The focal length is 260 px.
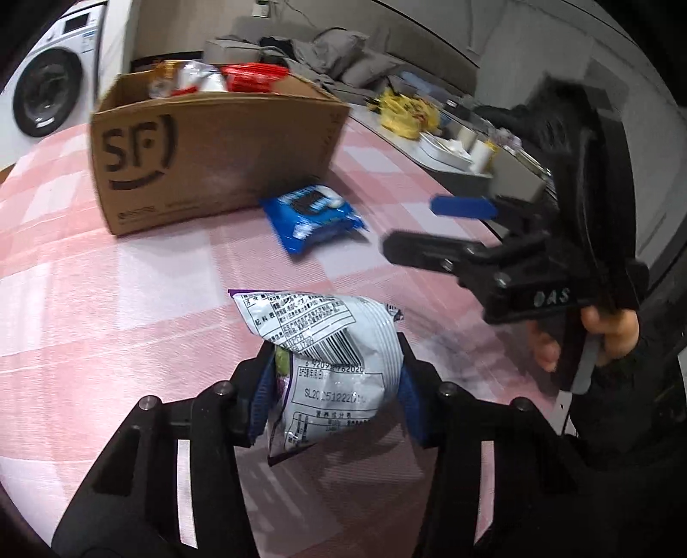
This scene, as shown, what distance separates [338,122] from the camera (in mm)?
229

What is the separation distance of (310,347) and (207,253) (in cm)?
17.0

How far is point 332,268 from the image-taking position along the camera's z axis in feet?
0.853

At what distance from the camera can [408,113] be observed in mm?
1012

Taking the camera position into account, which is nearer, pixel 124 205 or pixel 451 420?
pixel 451 420

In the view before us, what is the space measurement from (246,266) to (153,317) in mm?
95

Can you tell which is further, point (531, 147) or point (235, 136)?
point (531, 147)

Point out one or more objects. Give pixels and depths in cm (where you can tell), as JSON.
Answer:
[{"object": "pink checked tablecloth", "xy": [107, 301]}, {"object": "pack", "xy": [314, 215], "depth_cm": 22.3}]

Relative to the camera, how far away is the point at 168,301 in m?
0.178

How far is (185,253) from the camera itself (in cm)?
21.3

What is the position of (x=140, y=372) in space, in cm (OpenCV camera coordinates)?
(-13.4, 7.1, 13.5)

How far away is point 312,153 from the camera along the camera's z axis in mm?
246

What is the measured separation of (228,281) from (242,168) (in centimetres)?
10.2

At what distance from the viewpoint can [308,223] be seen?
21.6 centimetres

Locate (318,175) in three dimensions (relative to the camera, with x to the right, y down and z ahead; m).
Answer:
(-0.019, -0.102, 0.276)

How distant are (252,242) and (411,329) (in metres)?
0.173

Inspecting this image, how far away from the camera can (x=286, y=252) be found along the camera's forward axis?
10.00 inches

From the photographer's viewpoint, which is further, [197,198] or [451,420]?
[197,198]
